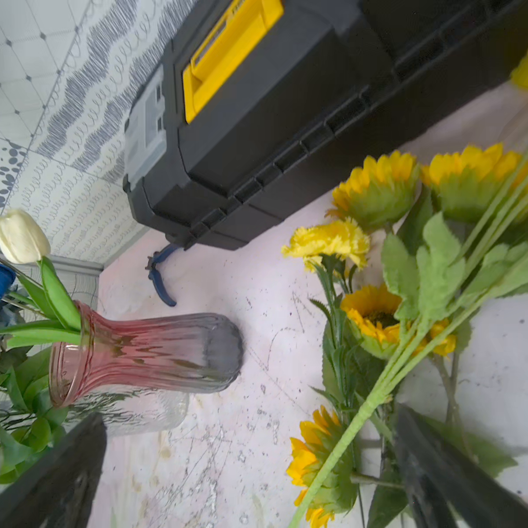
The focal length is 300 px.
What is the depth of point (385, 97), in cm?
23.4
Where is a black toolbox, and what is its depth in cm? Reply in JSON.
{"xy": [357, 72], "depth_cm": 22.6}
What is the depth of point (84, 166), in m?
0.557
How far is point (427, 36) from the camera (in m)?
0.206
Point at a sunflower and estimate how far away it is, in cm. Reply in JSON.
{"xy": [375, 196], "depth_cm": 25.8}
